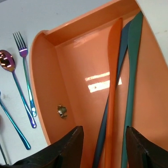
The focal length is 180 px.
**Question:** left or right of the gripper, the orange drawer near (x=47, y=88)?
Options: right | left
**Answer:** left

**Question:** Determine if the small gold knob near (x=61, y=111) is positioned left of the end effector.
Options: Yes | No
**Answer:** Yes

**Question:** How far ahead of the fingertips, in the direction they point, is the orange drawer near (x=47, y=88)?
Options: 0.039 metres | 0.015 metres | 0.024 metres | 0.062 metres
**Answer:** 0.039 metres

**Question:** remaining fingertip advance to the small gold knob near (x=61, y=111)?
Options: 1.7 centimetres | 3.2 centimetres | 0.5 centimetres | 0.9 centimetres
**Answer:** 3.2 centimetres

